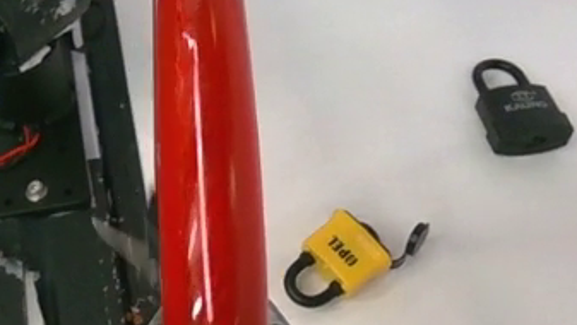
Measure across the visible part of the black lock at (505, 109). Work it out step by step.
True span: about 5.4 cm
Endpoints: (481, 118), (549, 94)
Span in the image = sqrt((549 - 481)^2 + (118 - 94)^2) = 72 px
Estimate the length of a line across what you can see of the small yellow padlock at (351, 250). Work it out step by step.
True span: about 4.6 cm
Endpoints: (332, 217), (369, 280)
Span in the image = sqrt((369 - 332)^2 + (280 - 217)^2) = 73 px
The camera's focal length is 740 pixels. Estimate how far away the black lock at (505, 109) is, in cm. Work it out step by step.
Distance from the camera = focal length * true span / span in the image = 740 * 5.4 / 72 = 55.5 cm
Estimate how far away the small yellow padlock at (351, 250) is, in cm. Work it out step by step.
Distance from the camera = focal length * true span / span in the image = 740 * 4.6 / 73 = 46.6 cm
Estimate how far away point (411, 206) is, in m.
0.509
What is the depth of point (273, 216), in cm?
50.3
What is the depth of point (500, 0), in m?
0.627
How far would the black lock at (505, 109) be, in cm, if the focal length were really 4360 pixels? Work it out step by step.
Distance from the camera = focal length * true span / span in the image = 4360 * 5.4 / 72 = 327.0 cm
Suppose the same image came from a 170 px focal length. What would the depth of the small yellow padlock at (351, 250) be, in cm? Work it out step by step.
Distance from the camera = focal length * true span / span in the image = 170 * 4.6 / 73 = 10.7 cm
